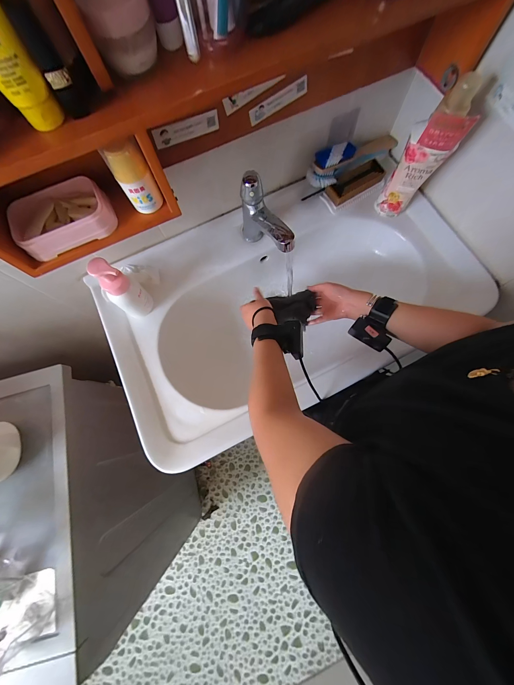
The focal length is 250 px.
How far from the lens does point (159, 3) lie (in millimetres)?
262

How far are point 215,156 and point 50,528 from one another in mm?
789

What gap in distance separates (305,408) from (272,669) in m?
1.30

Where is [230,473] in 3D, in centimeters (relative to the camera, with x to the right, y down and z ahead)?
(-12.8, 63.8, 123.8)

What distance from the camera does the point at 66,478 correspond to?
1.717ft

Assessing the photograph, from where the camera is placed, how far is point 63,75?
239 mm

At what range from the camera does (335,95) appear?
1.510 ft

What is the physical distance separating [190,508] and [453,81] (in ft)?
5.18

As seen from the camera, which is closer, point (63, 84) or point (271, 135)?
point (63, 84)

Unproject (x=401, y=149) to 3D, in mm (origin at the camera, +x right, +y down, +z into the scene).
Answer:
(345, -461, 607)

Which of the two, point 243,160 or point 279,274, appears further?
point 279,274

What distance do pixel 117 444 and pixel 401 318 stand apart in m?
0.75

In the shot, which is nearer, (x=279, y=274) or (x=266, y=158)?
(x=266, y=158)

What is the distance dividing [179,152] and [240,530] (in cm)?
140.1

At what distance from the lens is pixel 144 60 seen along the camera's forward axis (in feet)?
0.87

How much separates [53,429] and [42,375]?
0.418 ft

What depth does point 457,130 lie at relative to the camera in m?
0.41

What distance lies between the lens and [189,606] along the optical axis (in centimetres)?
110.3

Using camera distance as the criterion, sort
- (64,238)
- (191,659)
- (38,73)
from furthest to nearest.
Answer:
(191,659), (64,238), (38,73)

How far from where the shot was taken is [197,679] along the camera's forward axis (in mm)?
1025

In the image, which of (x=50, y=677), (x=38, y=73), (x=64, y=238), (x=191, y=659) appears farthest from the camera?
(x=191, y=659)

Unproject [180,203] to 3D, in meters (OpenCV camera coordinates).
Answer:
(-0.159, -0.291, 0.530)

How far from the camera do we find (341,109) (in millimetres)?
498
